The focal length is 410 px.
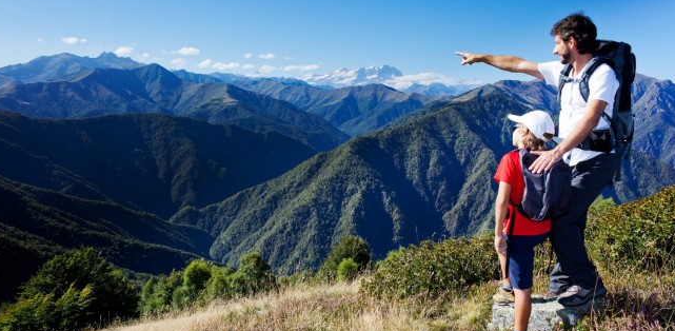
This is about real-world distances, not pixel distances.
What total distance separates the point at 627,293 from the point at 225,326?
5.26 meters

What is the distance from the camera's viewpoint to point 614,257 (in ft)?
22.6

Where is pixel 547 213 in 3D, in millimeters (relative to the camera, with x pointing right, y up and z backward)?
(2012, -462, -3939)

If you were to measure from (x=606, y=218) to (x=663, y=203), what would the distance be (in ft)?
4.04

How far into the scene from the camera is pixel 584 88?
4.00 m

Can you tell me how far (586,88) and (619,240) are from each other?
14.2 feet

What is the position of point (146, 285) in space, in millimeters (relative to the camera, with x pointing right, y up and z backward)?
(-32083, -20136, -68295)

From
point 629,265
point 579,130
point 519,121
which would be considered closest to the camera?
point 579,130

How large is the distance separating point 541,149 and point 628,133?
0.83 metres

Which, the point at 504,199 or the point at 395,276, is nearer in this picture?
the point at 504,199

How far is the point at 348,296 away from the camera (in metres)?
7.35

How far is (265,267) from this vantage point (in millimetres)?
52811

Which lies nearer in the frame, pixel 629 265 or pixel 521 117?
pixel 521 117

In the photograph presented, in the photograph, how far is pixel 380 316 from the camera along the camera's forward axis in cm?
536

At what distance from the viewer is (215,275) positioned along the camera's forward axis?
51.5m

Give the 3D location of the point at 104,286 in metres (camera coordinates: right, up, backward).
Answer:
(-23.38, -12.12, -40.72)

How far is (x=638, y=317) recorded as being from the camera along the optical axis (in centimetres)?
395

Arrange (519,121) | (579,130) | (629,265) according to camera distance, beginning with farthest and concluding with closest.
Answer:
(629,265), (519,121), (579,130)

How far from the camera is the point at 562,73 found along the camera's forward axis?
4.50 meters

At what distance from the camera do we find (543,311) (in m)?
4.43

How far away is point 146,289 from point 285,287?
2543 inches

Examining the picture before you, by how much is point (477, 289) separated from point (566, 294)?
2.45 m

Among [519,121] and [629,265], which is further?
[629,265]
